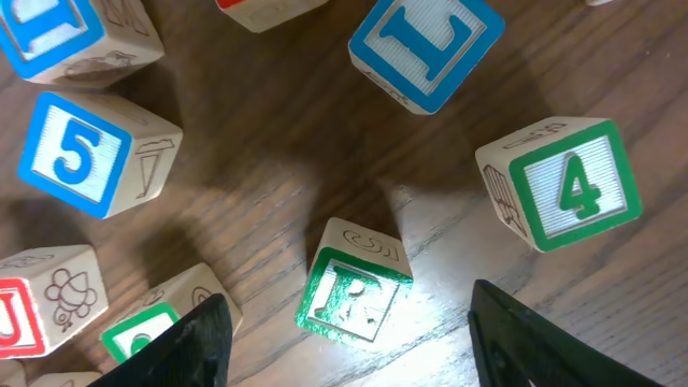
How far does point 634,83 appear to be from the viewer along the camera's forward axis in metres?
0.117

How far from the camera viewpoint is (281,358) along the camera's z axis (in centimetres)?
14.9

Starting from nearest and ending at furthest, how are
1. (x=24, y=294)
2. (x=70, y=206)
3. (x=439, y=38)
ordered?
(x=439, y=38) → (x=24, y=294) → (x=70, y=206)

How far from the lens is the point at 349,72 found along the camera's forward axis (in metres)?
0.122

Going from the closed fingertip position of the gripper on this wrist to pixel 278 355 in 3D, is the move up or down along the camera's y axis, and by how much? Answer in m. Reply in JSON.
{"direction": "down", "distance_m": 0.035}

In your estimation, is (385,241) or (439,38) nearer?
(439,38)

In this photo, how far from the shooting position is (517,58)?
0.385ft

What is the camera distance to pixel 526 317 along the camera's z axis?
7.2cm

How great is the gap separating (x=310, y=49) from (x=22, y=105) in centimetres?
11.2

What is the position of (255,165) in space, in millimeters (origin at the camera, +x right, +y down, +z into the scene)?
(-32, -10, 131)

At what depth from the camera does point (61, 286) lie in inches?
4.97

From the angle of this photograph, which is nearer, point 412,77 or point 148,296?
point 412,77

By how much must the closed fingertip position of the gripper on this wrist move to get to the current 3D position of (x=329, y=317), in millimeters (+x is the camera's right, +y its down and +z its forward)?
(-3, 4, 14)

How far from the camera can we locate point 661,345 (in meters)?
0.137

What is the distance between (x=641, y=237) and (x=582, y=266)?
23mm

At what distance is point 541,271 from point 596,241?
0.022 meters

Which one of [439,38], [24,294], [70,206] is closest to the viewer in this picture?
[439,38]

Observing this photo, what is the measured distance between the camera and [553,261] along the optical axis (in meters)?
0.132

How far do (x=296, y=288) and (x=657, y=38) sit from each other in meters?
0.153

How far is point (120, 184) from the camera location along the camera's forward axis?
10.5 centimetres

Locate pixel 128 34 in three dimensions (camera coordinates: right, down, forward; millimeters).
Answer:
(-65, -48, 105)

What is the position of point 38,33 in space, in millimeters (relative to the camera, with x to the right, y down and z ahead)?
(-84, -44, 96)

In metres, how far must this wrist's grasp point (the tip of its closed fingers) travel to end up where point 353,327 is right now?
0.017

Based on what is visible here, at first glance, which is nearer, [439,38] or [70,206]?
[439,38]

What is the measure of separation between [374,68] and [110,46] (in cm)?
7.7

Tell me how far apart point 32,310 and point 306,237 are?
95 millimetres

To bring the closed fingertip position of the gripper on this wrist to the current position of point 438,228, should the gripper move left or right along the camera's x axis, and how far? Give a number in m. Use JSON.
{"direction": "right", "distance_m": 0.037}
